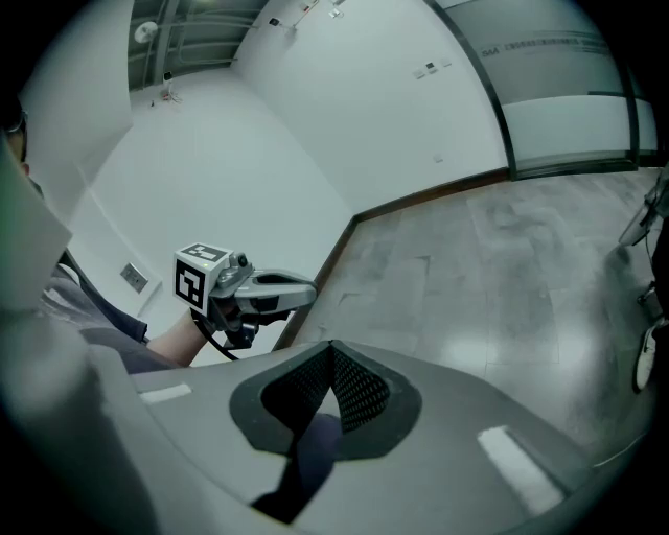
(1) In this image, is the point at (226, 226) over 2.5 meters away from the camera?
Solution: No
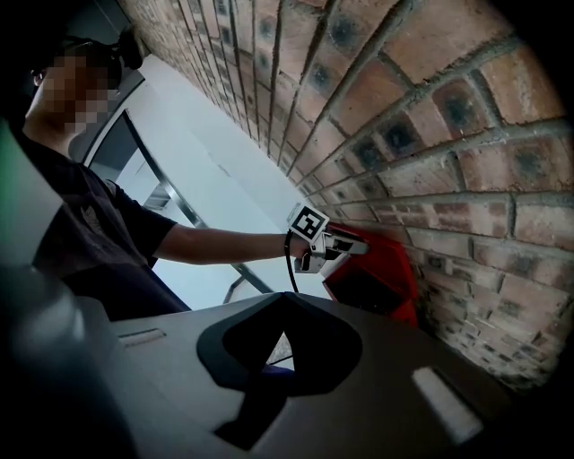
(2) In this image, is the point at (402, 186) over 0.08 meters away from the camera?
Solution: Yes
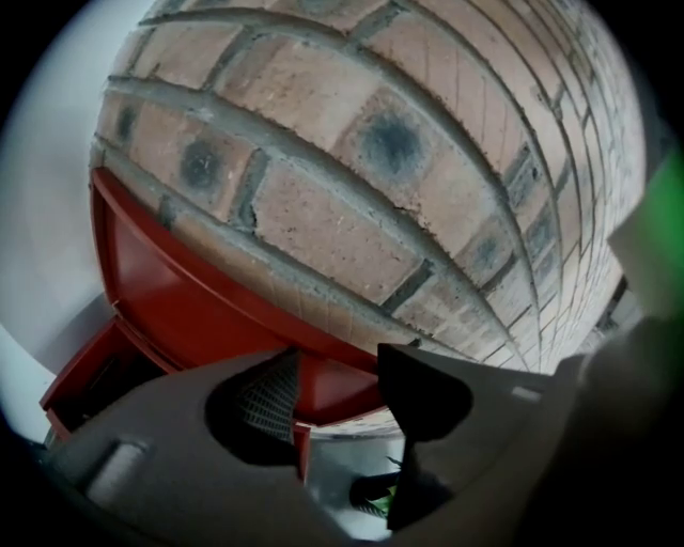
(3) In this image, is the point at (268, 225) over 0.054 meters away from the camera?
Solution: Yes
